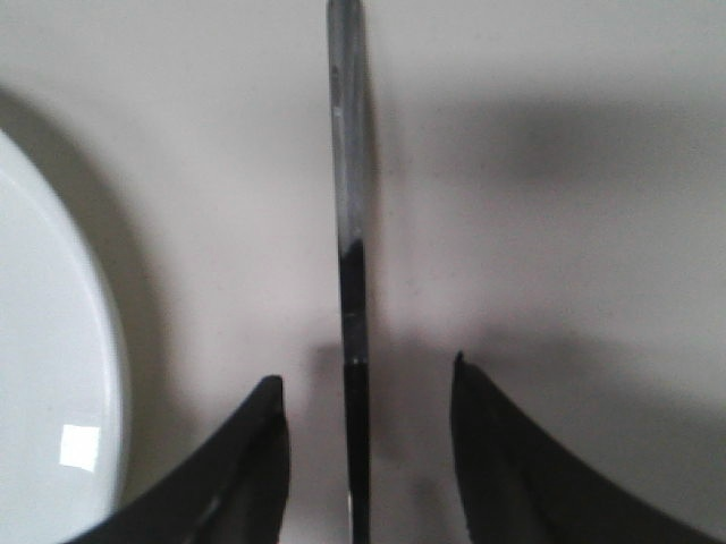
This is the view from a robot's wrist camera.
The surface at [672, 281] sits 0.134m from the camera.
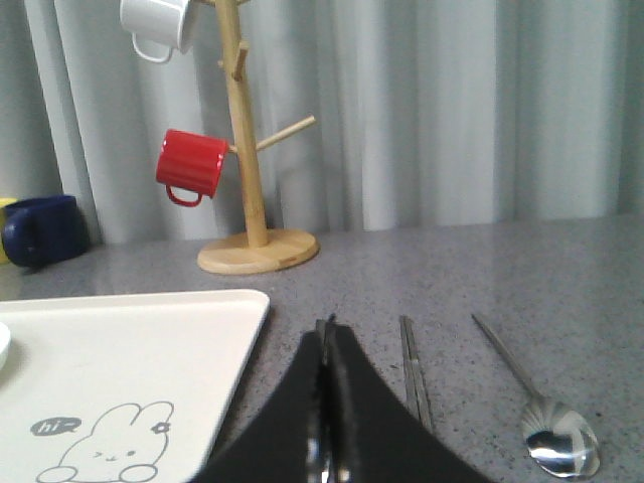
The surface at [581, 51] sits 0.604m from the camera.
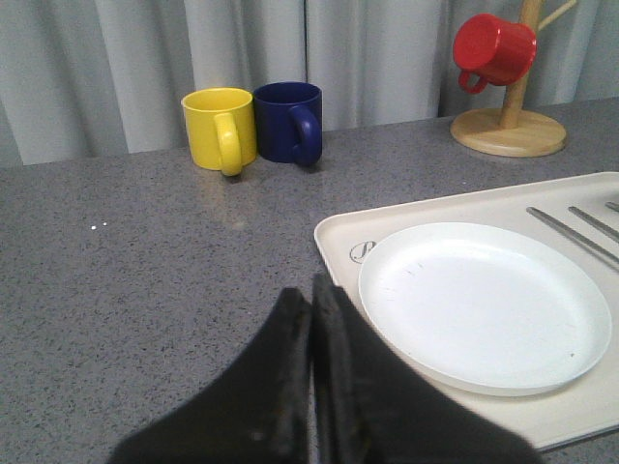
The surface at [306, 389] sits 0.089m from the camera.
